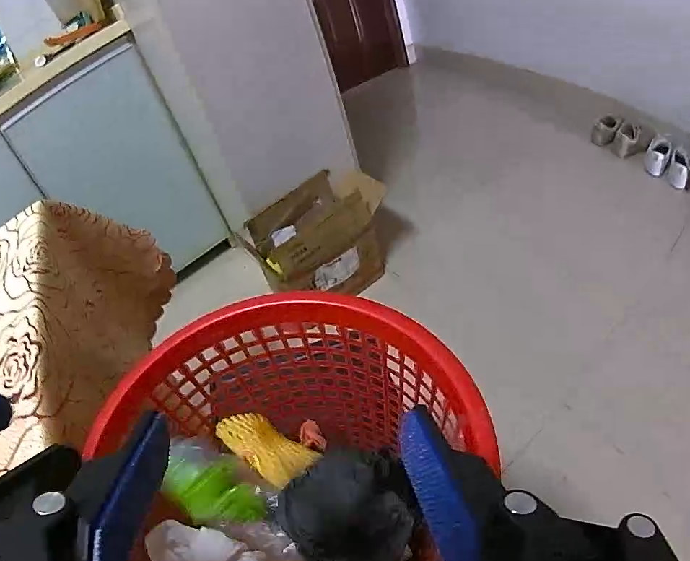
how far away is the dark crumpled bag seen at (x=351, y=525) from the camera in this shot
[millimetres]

The depth is 174 millimetres.

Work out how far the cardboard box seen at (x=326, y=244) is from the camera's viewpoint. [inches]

Somewhere near 38.9 inches.

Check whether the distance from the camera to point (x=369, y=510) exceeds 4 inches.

yes

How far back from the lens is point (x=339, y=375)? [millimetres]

I'd estimate 265 millimetres.

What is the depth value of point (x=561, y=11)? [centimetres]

134.4 centimetres or so.

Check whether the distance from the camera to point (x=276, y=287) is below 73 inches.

yes

